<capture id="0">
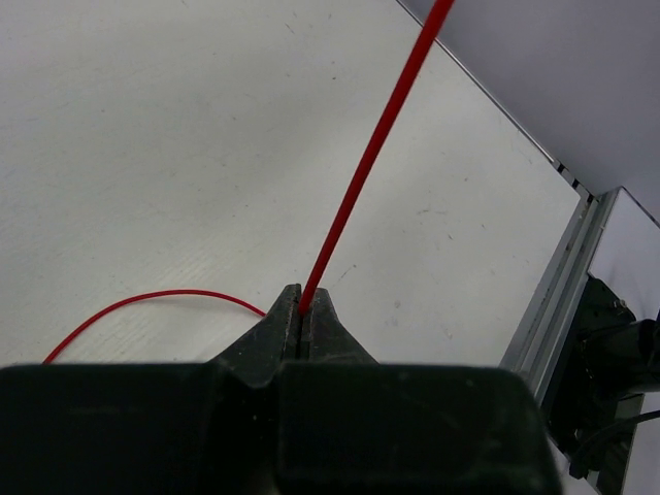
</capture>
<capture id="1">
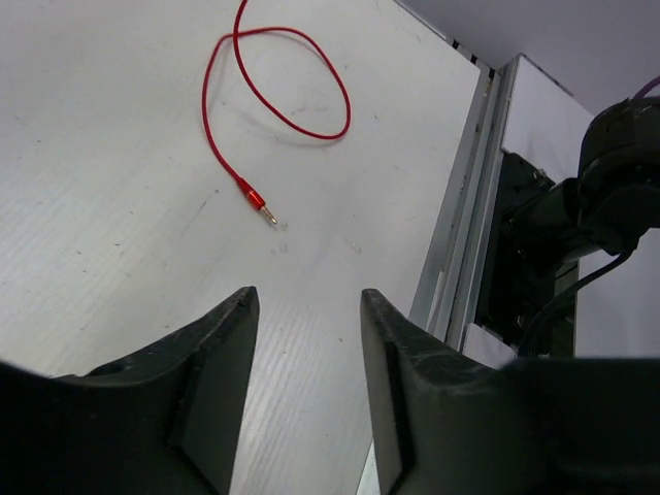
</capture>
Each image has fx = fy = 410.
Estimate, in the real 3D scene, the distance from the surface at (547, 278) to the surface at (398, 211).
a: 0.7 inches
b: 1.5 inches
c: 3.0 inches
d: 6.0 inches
d: 6.0 inches
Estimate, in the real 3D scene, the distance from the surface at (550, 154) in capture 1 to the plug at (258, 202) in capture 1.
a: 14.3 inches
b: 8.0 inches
a: 14.3 inches
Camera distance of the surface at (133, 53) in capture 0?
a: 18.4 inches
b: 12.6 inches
b: 12.6 inches
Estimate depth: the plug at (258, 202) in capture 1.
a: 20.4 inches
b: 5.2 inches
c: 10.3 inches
c: 10.3 inches
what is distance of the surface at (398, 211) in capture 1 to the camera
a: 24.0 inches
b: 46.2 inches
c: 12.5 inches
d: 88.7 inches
c: 12.5 inches
